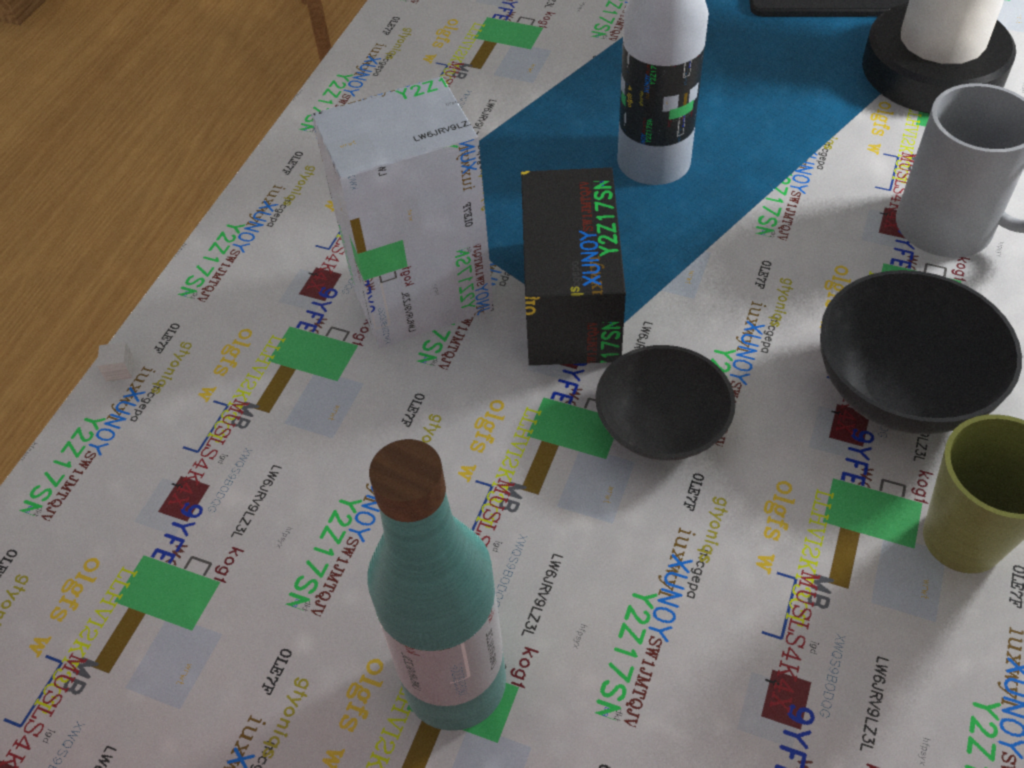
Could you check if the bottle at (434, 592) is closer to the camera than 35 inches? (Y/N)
Y.
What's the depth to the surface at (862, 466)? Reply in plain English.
The camera is 27.3 inches from the surface at (862, 466).
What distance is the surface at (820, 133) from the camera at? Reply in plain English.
It's 34.9 inches away.
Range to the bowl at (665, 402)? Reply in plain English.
28.6 inches.
